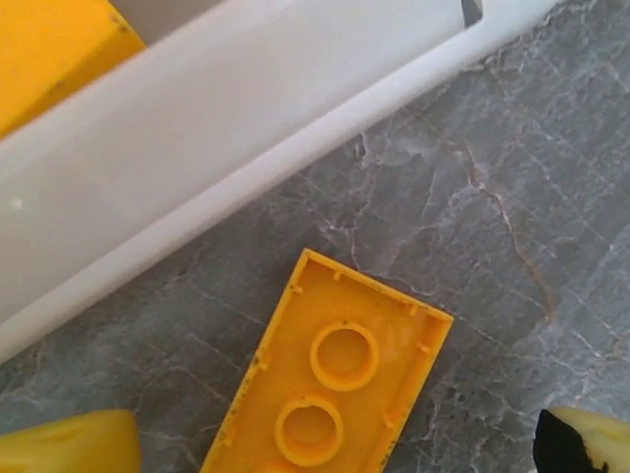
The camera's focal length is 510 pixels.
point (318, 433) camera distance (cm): 9.9
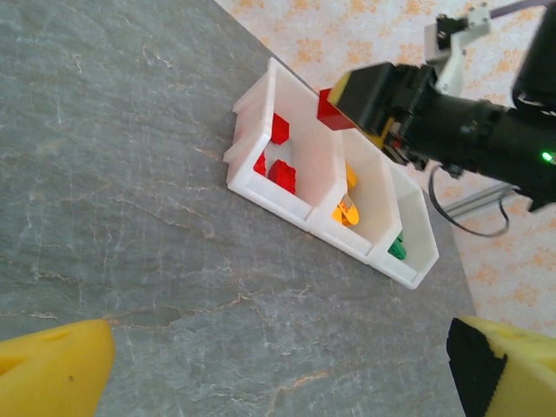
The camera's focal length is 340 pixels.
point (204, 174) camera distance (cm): 37.2
